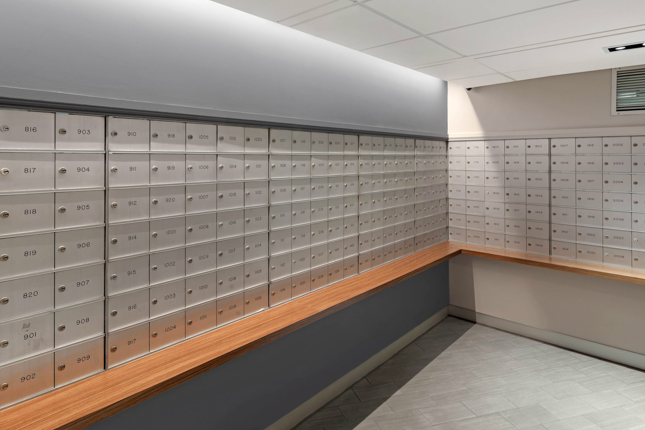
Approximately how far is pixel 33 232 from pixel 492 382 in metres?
2.86

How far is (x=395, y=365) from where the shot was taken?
296 cm

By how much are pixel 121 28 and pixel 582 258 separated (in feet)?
11.5

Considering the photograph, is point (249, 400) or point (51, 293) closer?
point (51, 293)

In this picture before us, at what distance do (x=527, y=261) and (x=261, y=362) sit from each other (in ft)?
7.72

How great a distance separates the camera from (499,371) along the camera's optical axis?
288cm

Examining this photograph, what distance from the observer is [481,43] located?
2.25 meters

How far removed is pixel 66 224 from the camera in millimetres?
1310

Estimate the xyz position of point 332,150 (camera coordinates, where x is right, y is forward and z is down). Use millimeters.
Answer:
(61, 2400, -400)

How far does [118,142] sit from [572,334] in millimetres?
3635

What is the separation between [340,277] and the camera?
2.56 meters

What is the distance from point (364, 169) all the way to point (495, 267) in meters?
1.85

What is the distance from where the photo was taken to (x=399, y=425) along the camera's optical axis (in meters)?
2.28

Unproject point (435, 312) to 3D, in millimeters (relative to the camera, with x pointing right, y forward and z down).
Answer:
(1086, 3701, 943)

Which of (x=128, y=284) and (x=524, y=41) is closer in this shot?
(x=128, y=284)

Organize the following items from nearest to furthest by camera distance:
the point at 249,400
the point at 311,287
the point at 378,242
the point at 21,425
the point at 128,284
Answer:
the point at 21,425 < the point at 128,284 < the point at 249,400 < the point at 311,287 < the point at 378,242

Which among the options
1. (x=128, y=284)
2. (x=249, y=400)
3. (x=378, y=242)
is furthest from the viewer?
(x=378, y=242)

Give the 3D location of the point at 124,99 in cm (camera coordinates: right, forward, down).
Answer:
(-75, 144, -44)

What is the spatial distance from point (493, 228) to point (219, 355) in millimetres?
2872

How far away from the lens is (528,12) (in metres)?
1.79

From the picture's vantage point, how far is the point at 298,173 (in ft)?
7.14

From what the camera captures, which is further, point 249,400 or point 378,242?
point 378,242

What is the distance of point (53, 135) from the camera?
127 cm
